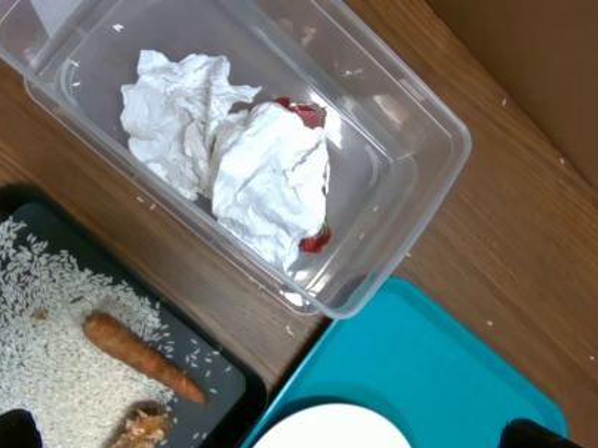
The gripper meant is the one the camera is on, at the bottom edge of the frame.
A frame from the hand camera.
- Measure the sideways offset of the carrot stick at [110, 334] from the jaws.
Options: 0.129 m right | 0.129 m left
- 0.129 m left
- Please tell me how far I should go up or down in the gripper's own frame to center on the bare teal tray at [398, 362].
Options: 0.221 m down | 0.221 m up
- 0.221 m down
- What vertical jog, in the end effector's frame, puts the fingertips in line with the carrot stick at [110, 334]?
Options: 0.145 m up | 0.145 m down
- 0.145 m down
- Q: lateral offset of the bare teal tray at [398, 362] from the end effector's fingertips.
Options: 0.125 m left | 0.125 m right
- 0.125 m right
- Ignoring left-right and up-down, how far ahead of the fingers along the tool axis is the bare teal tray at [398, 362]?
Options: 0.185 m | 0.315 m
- 0.315 m
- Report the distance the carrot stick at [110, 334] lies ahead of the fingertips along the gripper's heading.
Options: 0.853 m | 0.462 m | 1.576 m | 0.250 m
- 0.250 m
